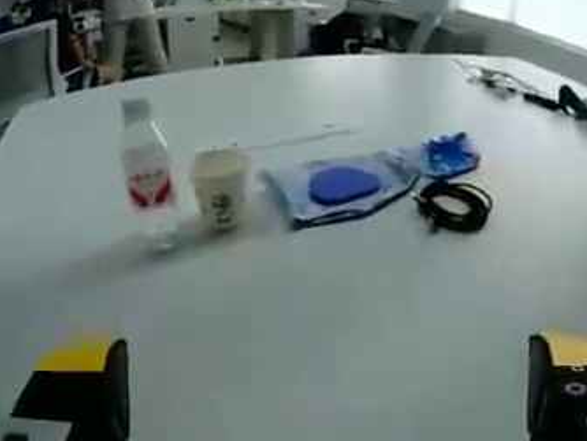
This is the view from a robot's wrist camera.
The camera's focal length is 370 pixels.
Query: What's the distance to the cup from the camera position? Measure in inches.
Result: ~15.7 in.
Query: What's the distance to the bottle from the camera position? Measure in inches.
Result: ~13.5 in.
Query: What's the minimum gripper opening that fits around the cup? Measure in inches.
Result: ~2.3 in.
